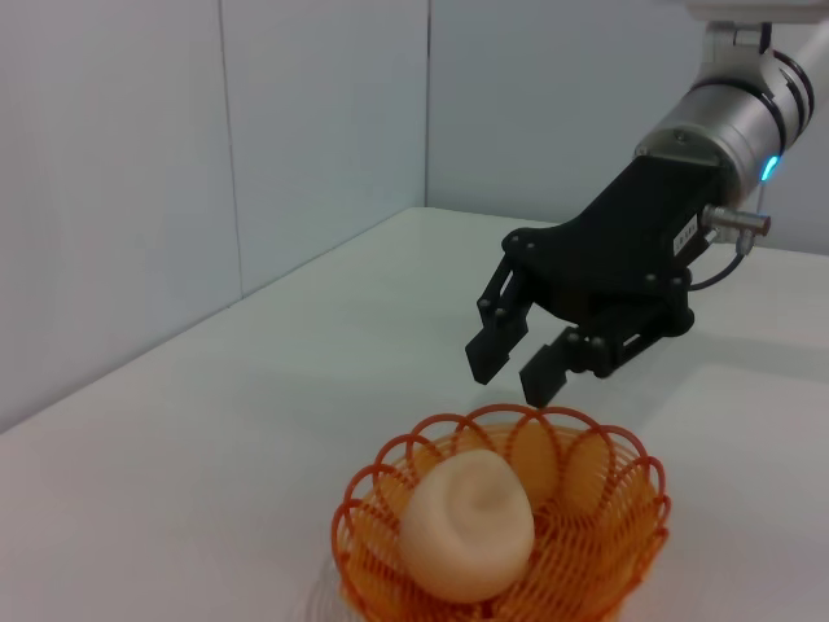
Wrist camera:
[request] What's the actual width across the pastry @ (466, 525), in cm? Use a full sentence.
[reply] From the image, the width of the pastry @ (466, 525) is estimated at 6.1 cm.
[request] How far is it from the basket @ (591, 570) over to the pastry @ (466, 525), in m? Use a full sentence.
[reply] The vector from the basket @ (591, 570) to the pastry @ (466, 525) has a length of 0.069 m.
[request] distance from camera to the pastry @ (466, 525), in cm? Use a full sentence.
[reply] In this image, the depth of the pastry @ (466, 525) is roughly 33.4 cm.
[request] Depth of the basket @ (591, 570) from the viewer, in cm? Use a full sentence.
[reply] In camera coordinates, the basket @ (591, 570) has a depth of 36.0 cm.
